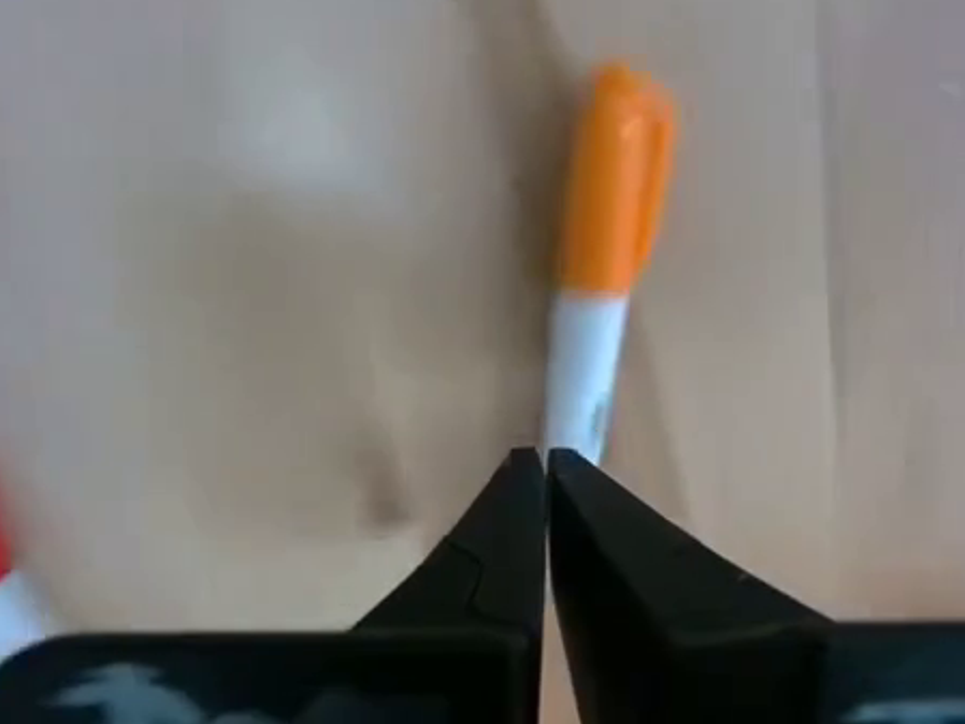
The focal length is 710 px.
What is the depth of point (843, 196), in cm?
12.5
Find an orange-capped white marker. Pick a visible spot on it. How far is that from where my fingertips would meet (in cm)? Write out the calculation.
Where the fingertips would meet: pixel (555, 491), depth: about 10.9 cm
Orange-capped white marker: pixel (624, 149), depth: about 11.4 cm
Ahead = object depth - fingertip depth = 11.4 - 10.9 = 0.5 cm
Right of the fingertips: about 1.2 cm
Down from the fingertips: about -5.4 cm
Straight-line distance = sqrt(ahead^2 + right^2 + down^2) = sqrt(0.5^2 + 1.2^2 + (-5.4)^2) = 5.6 cm
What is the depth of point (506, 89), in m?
0.118
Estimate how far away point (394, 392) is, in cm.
13.7
